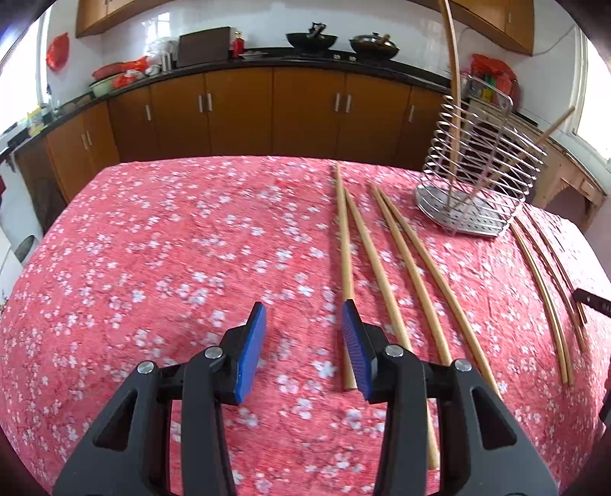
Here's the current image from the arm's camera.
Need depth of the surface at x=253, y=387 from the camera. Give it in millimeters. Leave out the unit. 113
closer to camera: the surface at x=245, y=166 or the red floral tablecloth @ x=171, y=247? red floral tablecloth @ x=171, y=247
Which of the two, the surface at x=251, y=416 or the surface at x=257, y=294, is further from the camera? surface at x=257, y=294
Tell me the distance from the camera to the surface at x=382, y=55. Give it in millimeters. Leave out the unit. 1007
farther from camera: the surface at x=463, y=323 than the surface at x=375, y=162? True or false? False.
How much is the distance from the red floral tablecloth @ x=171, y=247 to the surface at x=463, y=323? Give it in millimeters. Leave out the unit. 243
